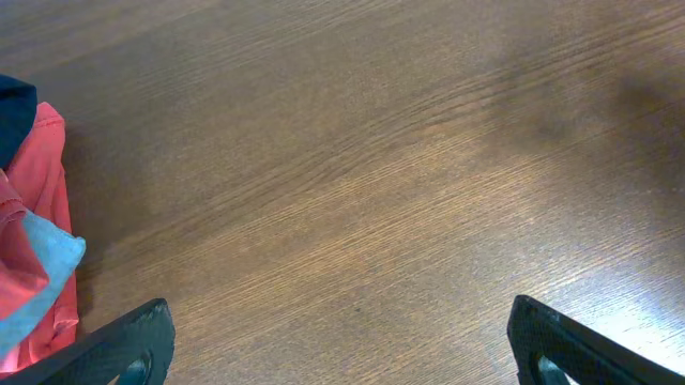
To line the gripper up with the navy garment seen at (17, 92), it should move 9 inches to the left and 1 inch up.
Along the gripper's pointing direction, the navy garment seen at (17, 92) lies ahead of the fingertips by 7 inches.
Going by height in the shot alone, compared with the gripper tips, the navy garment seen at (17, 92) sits higher.
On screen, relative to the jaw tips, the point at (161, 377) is lower.
